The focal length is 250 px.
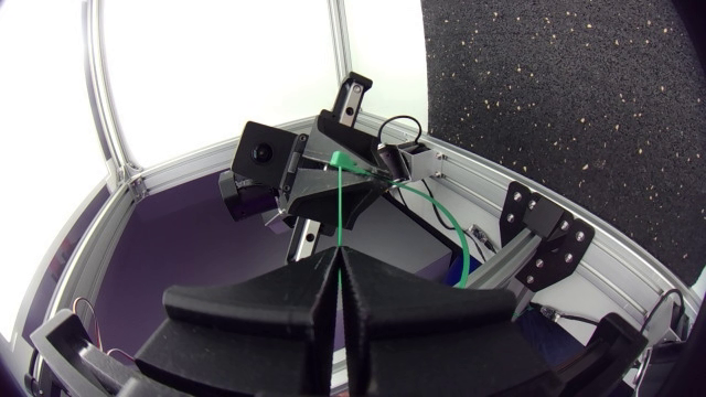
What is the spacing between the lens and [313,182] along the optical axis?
14.4cm

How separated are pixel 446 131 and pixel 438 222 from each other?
23.1cm

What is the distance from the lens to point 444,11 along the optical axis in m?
0.33

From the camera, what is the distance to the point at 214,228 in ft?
7.08

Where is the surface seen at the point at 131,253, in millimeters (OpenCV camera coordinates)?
(-2177, 694, 1836)

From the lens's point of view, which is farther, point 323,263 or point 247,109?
point 247,109

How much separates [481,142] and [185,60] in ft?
2.44

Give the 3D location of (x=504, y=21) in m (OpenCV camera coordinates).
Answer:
(0.230, -0.235, 0.243)

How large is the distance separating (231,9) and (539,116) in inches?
29.98

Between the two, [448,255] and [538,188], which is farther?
[448,255]

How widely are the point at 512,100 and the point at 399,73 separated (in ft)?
0.98

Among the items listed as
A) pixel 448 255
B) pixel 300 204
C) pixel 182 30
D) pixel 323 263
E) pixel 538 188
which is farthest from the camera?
pixel 448 255

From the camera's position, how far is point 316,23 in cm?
65.1

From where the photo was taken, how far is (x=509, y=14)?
0.757ft

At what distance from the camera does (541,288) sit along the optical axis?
0.28 meters

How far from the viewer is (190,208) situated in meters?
2.46

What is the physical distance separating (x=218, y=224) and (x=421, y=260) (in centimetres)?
185.4

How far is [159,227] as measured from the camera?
85.71 inches

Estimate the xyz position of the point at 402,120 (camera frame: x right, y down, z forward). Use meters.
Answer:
(0.145, -0.160, 0.591)

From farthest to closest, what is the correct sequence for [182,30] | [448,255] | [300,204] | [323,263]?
[448,255], [182,30], [300,204], [323,263]

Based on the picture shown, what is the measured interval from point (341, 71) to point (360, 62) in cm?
7.9

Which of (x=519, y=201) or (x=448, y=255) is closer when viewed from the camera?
(x=519, y=201)

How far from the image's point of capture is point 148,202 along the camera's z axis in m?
2.52
